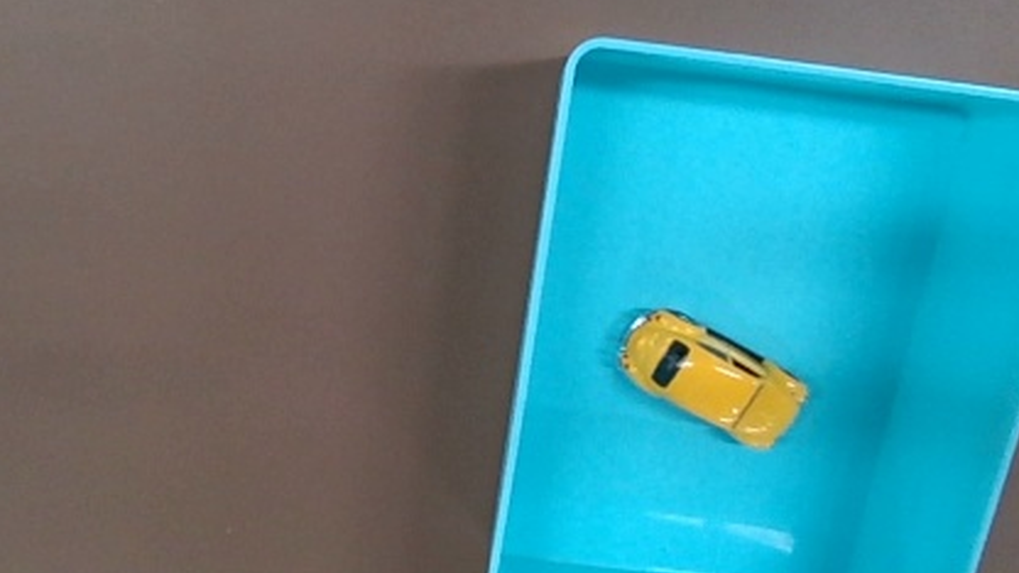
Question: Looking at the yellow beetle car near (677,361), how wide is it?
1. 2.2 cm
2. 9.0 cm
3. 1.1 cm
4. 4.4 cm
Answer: 4

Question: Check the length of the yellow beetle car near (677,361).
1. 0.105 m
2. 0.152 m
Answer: 1

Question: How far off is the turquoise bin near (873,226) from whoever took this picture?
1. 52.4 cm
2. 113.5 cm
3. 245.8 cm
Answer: 1

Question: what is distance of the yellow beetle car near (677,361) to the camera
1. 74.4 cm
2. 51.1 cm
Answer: 2

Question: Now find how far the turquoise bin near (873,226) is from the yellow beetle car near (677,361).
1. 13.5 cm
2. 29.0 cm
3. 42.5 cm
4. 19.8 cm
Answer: 1

